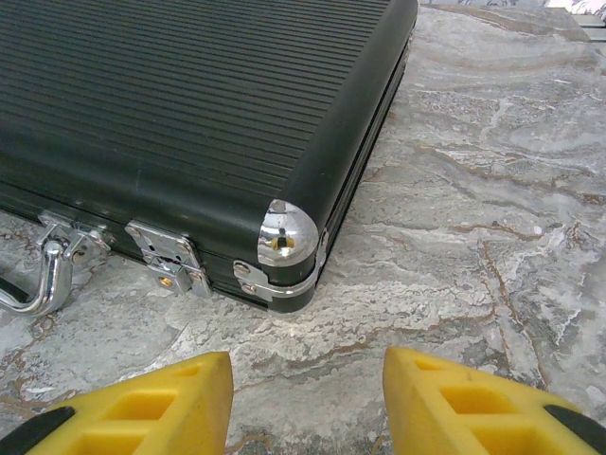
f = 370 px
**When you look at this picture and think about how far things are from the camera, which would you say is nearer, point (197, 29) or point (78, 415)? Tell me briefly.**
Should be point (78, 415).

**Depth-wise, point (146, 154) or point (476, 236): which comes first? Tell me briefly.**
Point (146, 154), I think.

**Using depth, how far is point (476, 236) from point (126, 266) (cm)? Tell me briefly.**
Best guess: 17.5 cm.

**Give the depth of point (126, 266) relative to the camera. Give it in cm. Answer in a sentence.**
It's about 17.8 cm away.

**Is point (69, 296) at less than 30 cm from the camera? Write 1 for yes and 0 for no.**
1

